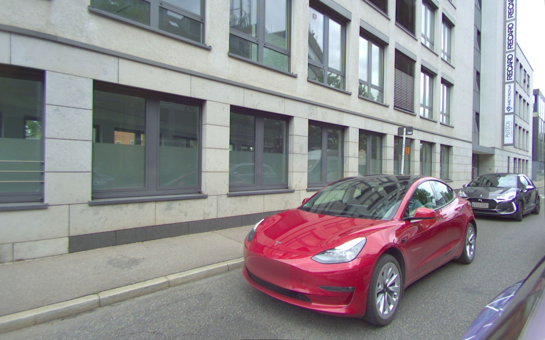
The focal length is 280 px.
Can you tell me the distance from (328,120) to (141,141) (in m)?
5.60

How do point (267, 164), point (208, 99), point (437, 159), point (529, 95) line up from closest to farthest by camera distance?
point (208, 99), point (267, 164), point (437, 159), point (529, 95)

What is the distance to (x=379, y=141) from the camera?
1167 cm

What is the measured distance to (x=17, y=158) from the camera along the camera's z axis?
173 inches

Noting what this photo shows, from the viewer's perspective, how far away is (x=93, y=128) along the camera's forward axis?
16.0ft

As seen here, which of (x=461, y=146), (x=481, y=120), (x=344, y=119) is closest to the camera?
(x=344, y=119)

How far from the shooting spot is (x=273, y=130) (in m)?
12.3

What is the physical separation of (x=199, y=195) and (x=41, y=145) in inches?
108

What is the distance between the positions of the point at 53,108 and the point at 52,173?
97 cm

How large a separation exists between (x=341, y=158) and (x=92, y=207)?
7577mm

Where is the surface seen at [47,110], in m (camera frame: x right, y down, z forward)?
(-3.39, -0.84, 4.32)

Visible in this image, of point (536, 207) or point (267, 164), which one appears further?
point (536, 207)

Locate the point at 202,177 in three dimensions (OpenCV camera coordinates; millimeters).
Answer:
(-1461, 235, 6178)

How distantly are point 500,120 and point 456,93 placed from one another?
38.6 ft

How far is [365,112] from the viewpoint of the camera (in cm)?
1025

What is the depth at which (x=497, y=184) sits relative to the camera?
9.36 m

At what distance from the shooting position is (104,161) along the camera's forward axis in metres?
5.03

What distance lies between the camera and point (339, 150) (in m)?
9.89

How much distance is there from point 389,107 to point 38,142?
11202 millimetres

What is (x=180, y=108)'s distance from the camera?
7.98 meters

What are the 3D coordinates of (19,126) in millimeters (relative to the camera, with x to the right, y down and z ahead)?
(-3819, -598, 4319)

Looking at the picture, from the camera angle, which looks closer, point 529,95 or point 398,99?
point 398,99

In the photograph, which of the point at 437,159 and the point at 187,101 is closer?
the point at 187,101
